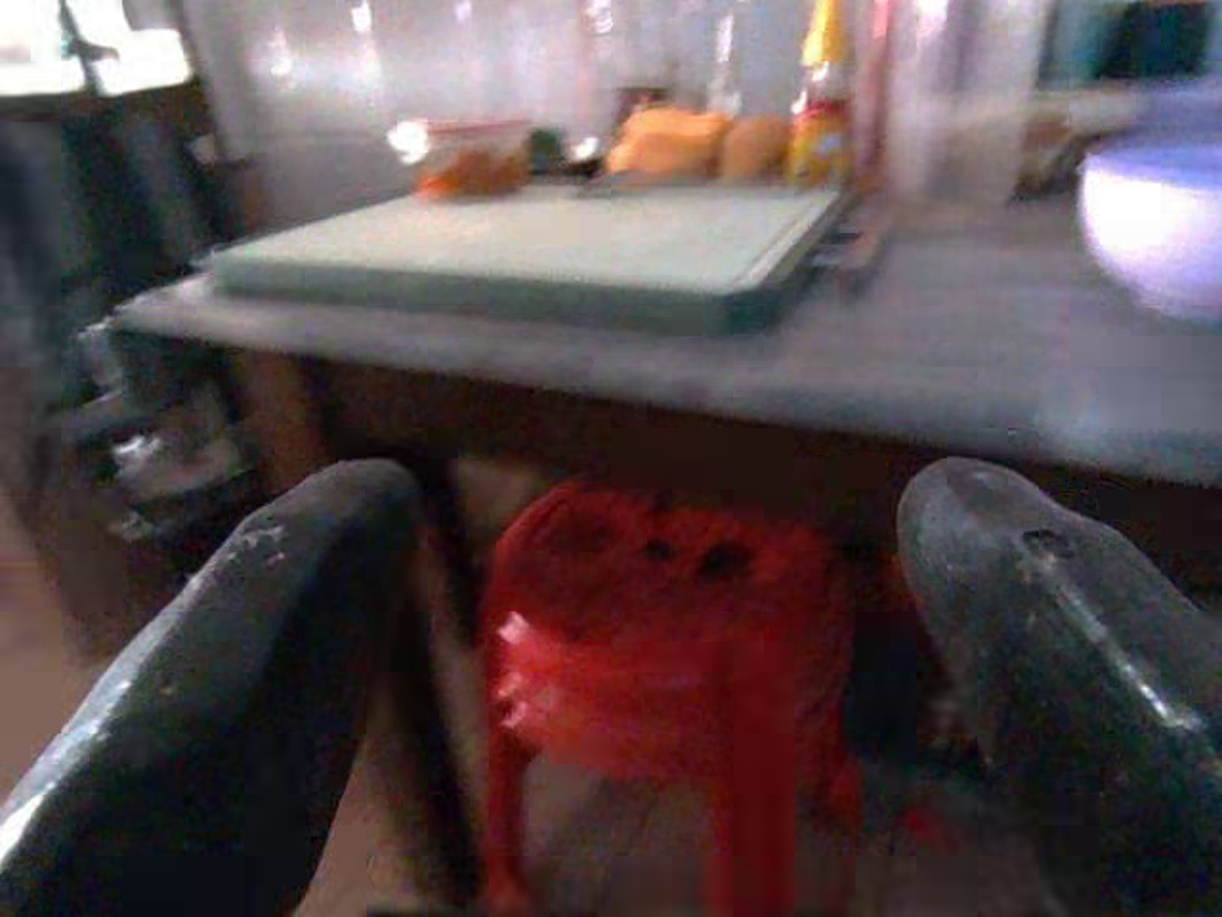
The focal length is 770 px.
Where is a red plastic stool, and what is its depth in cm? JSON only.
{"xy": [673, 644], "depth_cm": 53.7}
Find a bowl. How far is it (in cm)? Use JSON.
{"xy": [1152, 191], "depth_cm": 32.8}
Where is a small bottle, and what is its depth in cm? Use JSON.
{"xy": [821, 157], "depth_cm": 59.6}
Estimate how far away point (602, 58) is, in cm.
85.8
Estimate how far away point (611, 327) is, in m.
0.38
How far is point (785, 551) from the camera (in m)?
0.60
